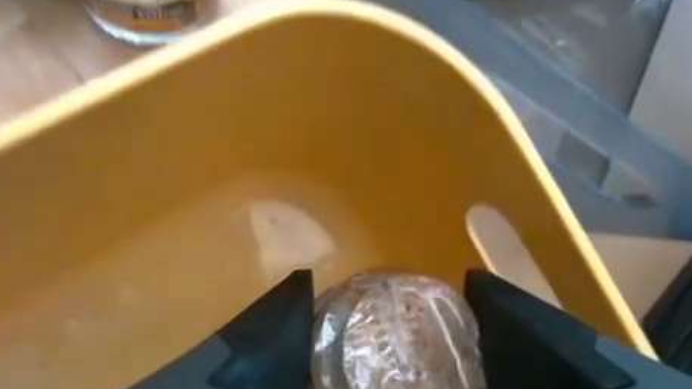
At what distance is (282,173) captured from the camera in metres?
0.14

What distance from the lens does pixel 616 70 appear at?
19.5cm

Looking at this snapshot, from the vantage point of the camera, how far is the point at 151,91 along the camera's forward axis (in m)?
0.07

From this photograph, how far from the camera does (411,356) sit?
3.51 inches

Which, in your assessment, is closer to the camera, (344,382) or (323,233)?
(344,382)

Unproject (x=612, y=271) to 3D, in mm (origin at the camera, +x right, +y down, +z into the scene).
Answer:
(99, 29, 180)

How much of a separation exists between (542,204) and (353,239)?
7.1cm

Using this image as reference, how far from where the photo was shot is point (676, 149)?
196 millimetres

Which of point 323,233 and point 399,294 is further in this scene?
point 323,233

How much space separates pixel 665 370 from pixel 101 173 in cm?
9.3

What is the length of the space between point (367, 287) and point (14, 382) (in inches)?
3.91

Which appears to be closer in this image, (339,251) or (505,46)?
(339,251)

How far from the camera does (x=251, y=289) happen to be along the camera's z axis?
0.469 ft

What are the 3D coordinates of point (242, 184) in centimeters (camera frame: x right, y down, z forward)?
(-3.0, -0.3, 14.2)

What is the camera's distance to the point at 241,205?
14.4 centimetres

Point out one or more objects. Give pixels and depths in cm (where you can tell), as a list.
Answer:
- yellow tray (321,101): 10.5 cm
- small clear jar (397,366)

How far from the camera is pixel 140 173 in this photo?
10.0cm

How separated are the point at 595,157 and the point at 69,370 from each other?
0.19m
